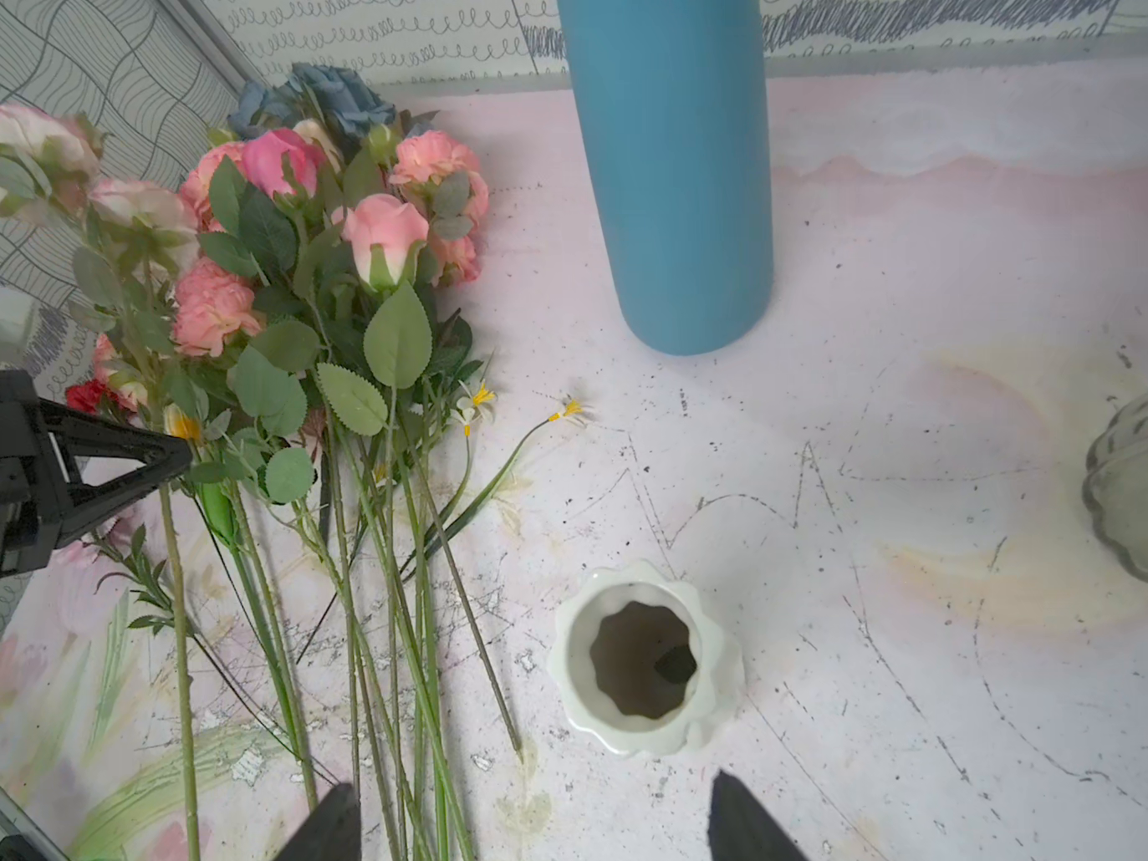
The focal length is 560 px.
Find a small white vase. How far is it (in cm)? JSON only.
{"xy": [615, 587], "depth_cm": 17.3}
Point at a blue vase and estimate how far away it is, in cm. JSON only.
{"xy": [665, 64], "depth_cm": 21.3}
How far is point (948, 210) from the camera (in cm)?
34.7
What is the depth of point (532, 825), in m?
0.327
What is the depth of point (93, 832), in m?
0.441
